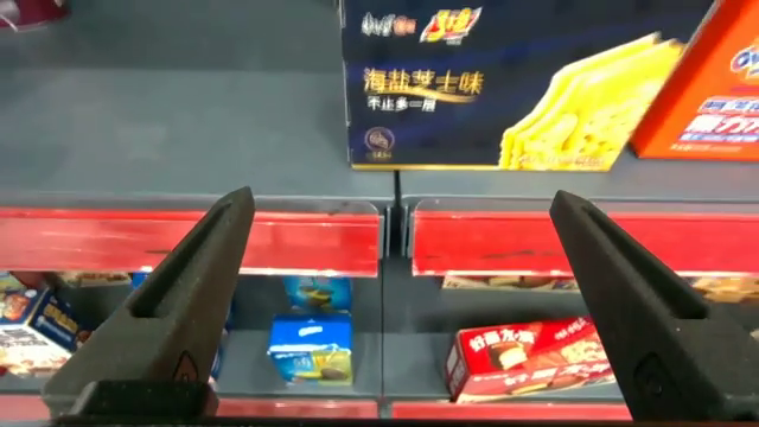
toward the red box @ <517, 359>, the camera-relative depth direction for the orange box @ <700, 123>: farther
To place the red box @ <517, 359> at the small blue box @ <312, 338>, the robot would have to move it horizontally to the left in the image.
toward the small blue box @ <312, 338>, the camera-relative depth direction for the orange box @ <700, 123>: farther
The small blue box @ <312, 338> is the target; the vertical direction the orange box @ <700, 123> needs to travel in the image is down.
The orange box @ <700, 123> sits, compared with the red box @ <517, 359>, to the right in the photo.
Along the image's vertical axis, the red box @ <517, 359> is displaced from the orange box @ <700, 123> in this direction: down.
